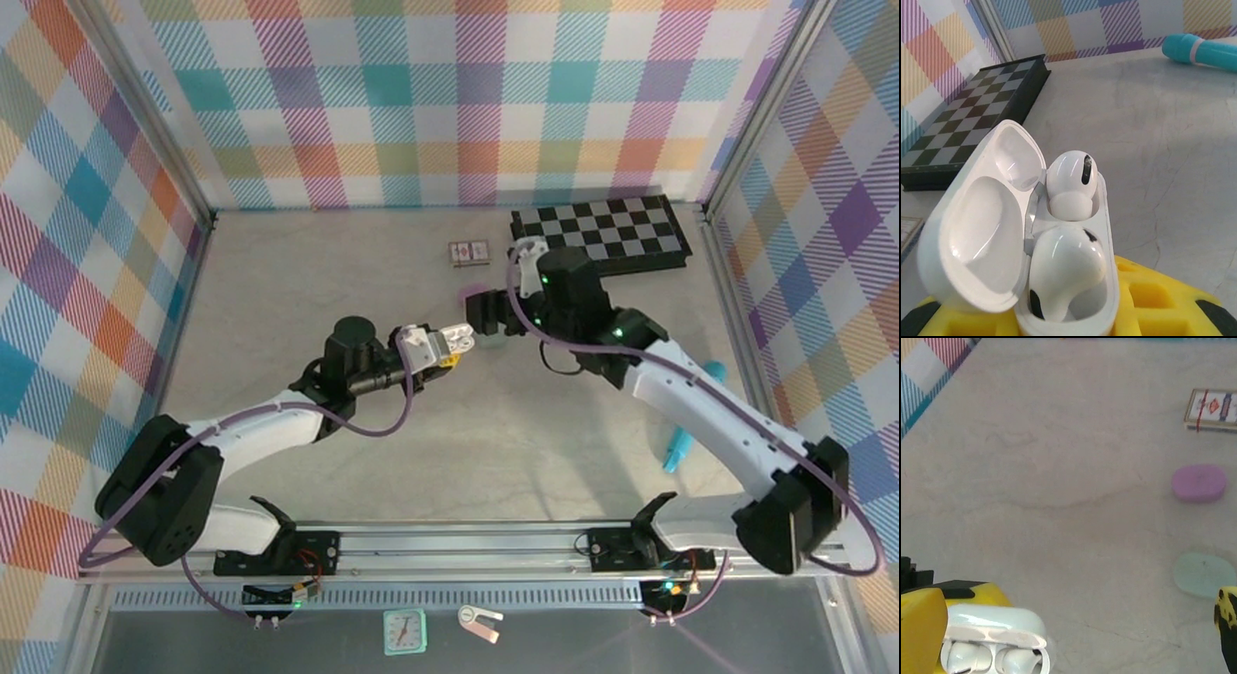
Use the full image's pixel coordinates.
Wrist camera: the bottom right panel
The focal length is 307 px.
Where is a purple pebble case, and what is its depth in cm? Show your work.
Location: (1199, 483)
Endpoints: (1199, 464), (1199, 502)
Apparent size = 502 − 464 = 38 px
Real size ≈ 4.5 cm
Distance = focal length × real size / apparent size = 307 × 4.5 / 38 = 36.4 cm
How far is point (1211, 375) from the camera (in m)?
0.445
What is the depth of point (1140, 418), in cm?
45.0
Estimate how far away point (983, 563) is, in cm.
42.2
